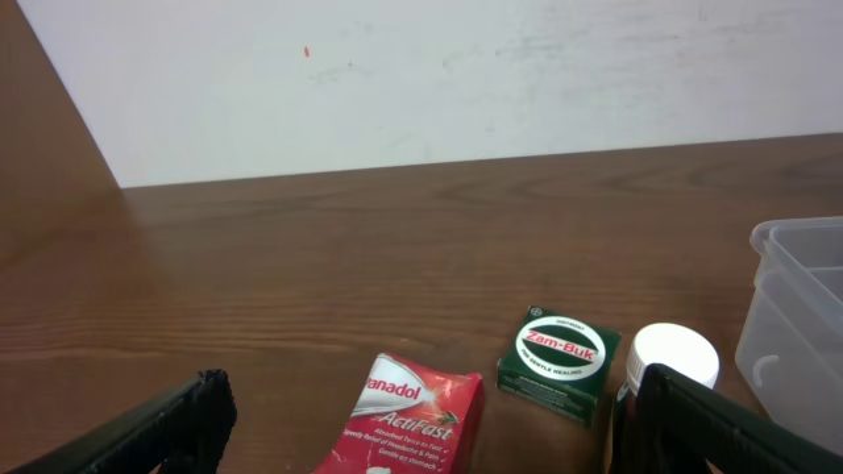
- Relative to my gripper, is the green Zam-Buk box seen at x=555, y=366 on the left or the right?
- The answer is right.
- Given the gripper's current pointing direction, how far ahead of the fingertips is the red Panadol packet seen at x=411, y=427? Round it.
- Approximately 9 cm.
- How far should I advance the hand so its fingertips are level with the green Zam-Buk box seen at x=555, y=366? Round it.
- The green Zam-Buk box seen at x=555, y=366: 13 cm.
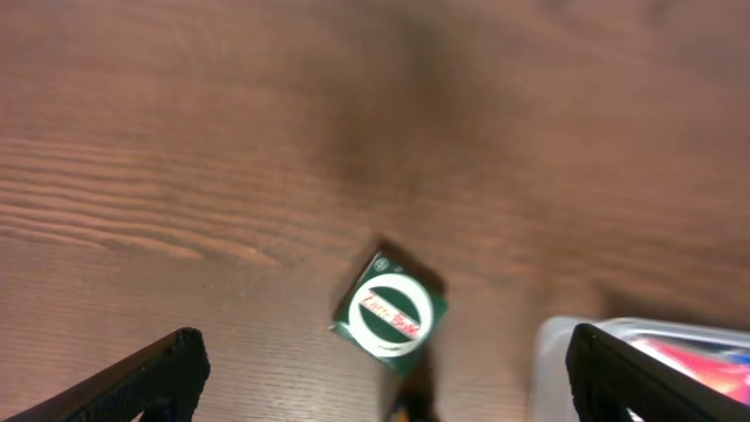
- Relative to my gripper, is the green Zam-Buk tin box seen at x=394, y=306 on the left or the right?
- The answer is right.
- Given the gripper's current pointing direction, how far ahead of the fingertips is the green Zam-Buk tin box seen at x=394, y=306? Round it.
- Approximately 13 cm.
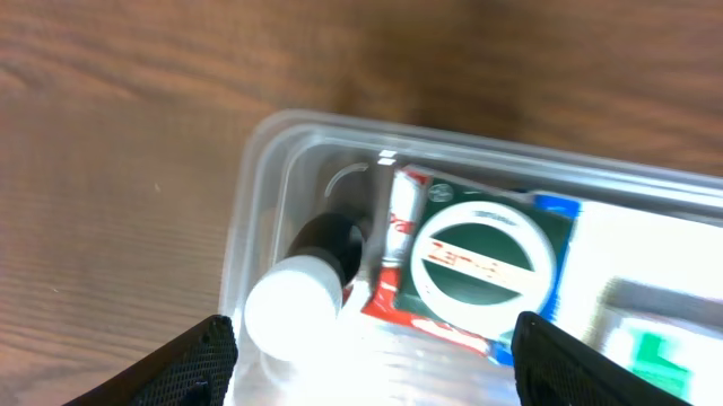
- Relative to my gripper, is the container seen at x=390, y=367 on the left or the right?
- The answer is right.
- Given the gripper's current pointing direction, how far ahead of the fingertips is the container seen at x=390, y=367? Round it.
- Approximately 10 cm.
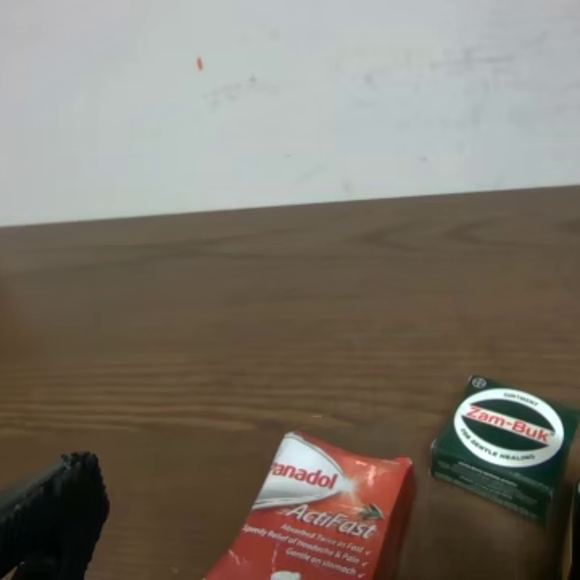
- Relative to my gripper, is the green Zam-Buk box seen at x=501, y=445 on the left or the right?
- The answer is right.
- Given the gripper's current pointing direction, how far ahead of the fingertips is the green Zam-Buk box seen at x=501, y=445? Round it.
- Approximately 13 cm.
